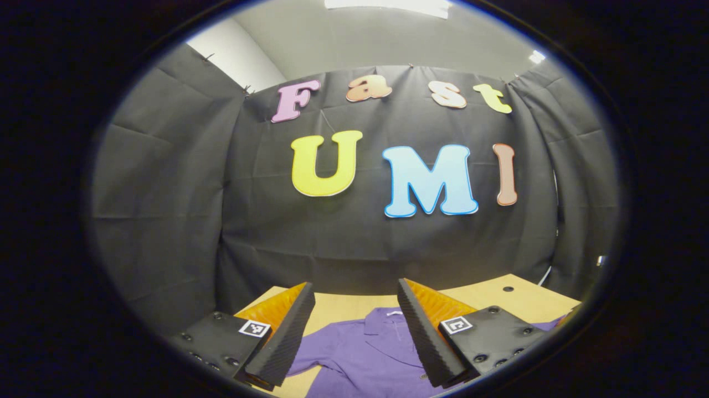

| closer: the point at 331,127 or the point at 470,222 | The point at 470,222 |
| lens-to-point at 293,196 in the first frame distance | 79 cm |
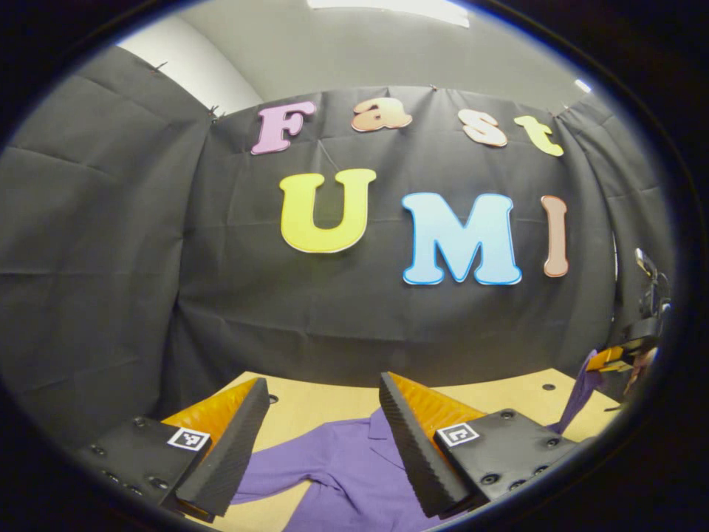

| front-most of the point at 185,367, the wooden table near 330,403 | The wooden table near 330,403 |
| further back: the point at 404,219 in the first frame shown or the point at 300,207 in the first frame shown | The point at 300,207 in the first frame shown |
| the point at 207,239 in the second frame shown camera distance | 88 cm |
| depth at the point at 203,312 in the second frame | 82 cm |
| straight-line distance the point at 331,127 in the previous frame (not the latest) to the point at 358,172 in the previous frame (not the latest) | 34 cm |
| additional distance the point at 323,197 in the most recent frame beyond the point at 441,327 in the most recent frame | 17 cm |
